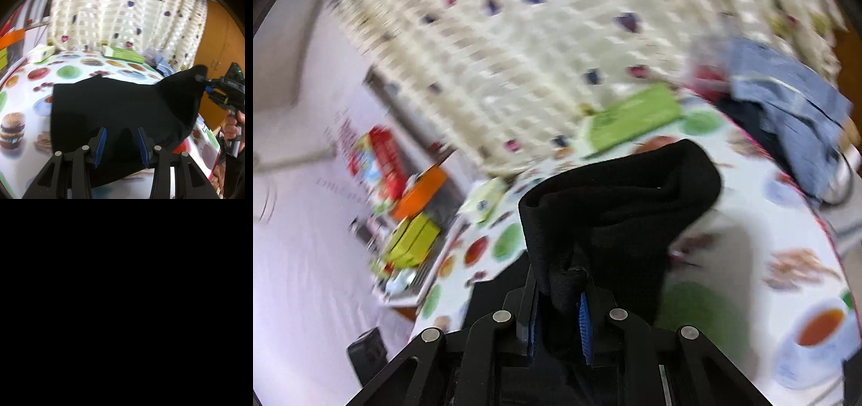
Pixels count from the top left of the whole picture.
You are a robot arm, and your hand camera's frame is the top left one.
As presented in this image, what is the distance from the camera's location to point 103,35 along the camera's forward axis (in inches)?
18.74

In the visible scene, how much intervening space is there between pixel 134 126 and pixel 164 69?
57.4cm

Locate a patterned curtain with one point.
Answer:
(122, 23)

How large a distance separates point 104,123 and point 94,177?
8.2cm

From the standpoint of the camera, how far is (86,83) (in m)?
0.200

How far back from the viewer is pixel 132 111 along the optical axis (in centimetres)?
17.1

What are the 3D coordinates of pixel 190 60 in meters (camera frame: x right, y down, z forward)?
(0.721, -0.462, 0.701)

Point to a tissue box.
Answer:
[42,53]

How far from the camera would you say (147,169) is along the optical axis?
4.53 inches

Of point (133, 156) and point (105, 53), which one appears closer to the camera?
point (133, 156)

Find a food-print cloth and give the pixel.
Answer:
[30,95]

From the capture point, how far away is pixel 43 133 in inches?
4.26

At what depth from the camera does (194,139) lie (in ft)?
0.602

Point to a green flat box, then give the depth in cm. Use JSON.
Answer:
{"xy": [124, 54], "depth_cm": 44.4}

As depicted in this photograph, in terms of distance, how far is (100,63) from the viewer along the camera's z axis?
36.1 centimetres

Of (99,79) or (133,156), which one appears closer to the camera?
(133,156)

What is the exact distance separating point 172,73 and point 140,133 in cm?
59.7

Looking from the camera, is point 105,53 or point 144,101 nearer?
point 144,101

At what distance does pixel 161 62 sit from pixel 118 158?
66.9 centimetres

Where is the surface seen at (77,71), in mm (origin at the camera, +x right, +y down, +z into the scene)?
(-138, -107, 263)

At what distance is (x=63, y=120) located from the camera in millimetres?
127
